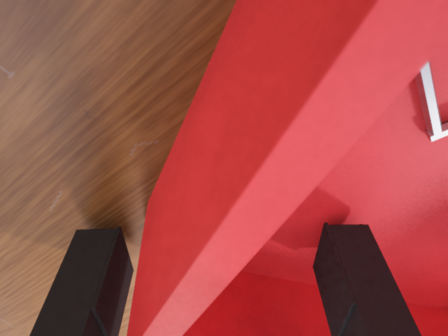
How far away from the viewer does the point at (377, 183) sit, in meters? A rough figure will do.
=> 0.10 meters
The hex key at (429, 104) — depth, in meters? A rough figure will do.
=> 0.08 meters
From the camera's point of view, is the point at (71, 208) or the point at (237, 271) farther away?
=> the point at (71, 208)
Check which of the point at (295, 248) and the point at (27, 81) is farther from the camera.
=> the point at (295, 248)
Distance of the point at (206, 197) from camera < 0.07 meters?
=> yes
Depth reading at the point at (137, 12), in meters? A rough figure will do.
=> 0.06 meters
